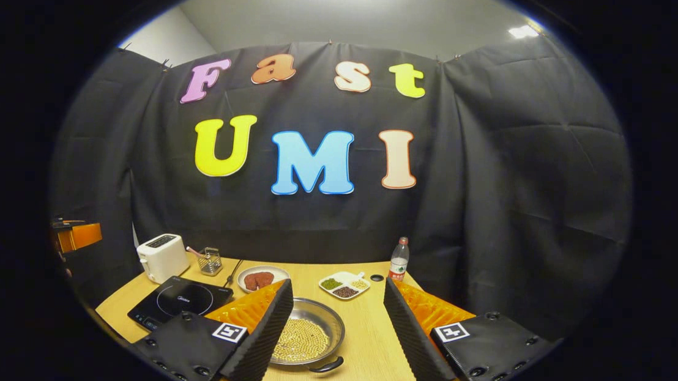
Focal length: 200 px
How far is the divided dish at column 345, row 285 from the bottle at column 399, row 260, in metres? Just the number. 0.221
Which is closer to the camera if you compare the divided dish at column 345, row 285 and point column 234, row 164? divided dish at column 345, row 285
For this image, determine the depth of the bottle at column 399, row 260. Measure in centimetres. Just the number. 60.4
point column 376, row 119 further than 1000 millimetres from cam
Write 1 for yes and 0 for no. 0
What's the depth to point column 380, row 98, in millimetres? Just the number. 819
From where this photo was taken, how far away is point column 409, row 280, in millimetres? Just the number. 659
